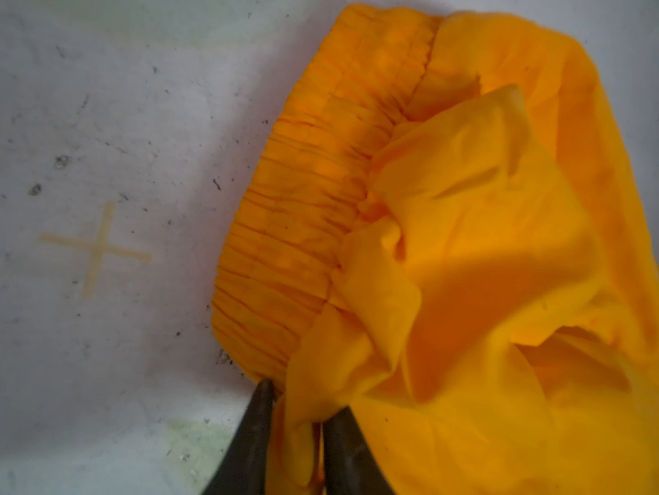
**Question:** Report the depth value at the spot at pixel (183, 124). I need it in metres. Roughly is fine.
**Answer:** About 0.10 m.

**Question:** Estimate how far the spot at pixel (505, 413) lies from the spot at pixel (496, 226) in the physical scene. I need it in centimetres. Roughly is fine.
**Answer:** Roughly 6 cm.

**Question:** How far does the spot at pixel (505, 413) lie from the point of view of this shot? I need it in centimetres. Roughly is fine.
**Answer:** 10 cm, roughly.

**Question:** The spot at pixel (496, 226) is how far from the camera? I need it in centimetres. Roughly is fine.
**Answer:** 9 cm or so.

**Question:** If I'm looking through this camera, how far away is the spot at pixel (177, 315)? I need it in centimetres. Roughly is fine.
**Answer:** Looks like 10 cm.

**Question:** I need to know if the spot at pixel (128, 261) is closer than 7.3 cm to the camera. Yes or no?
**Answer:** No.

